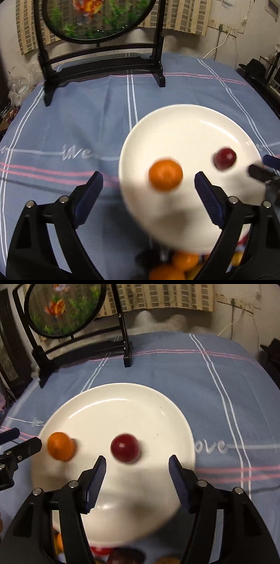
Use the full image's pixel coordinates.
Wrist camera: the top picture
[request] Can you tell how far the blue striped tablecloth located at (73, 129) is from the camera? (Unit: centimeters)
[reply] 23.9 cm
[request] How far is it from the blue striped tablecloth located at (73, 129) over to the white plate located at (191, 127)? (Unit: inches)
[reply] 9.1 in
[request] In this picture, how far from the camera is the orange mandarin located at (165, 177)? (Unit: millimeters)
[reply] 158 mm
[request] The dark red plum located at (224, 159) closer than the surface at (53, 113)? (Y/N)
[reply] Y
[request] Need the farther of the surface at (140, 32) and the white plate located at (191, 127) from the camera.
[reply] the surface at (140, 32)
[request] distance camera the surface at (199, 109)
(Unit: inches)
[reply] 9.5 in
